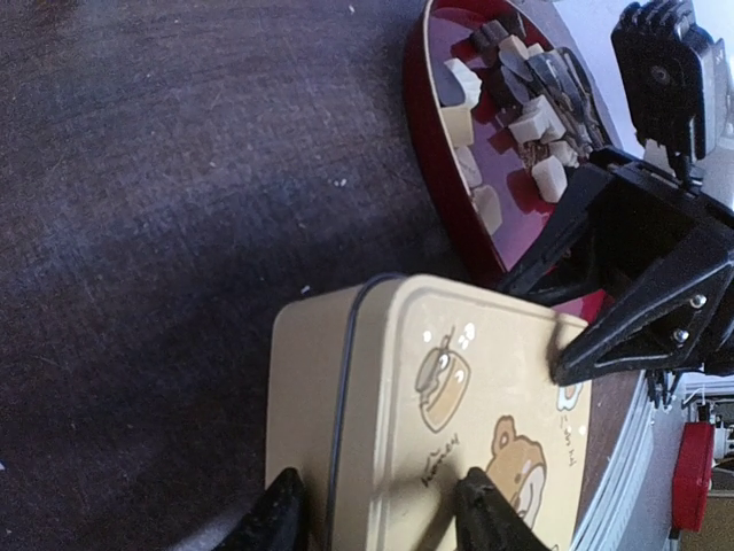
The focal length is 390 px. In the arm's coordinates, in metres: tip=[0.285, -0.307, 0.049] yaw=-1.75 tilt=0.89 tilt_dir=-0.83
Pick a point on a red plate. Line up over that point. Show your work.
Red plate: pixel (439, 35)
Where the gripper would land: (381, 487)
Gap right in the picture ≈ 0.072 m
Gap up in the picture ≈ 0.243 m
Picture right, in the arm's axes = (cos(yaw), sin(yaw)) = (cos(-1.75), sin(-1.75)) = (-0.178, -0.984)
Picture up, in the arm's axes = (-sin(yaw), cos(yaw)) = (0.984, -0.178)
Move = gap right × picture right + gap up × picture up = 0.072 × (-0.178, -0.984) + 0.243 × (0.984, -0.178) = (0.226, -0.114) m
Goal = tip + move = (0.285, -0.307) + (0.226, -0.114) = (0.511, -0.421) m
Distance to move = √(0.226² + (-0.114)²) = 0.253 m
Lined up to begin with (within 0.02 m)? 0.253 ≥ 0.02, so no
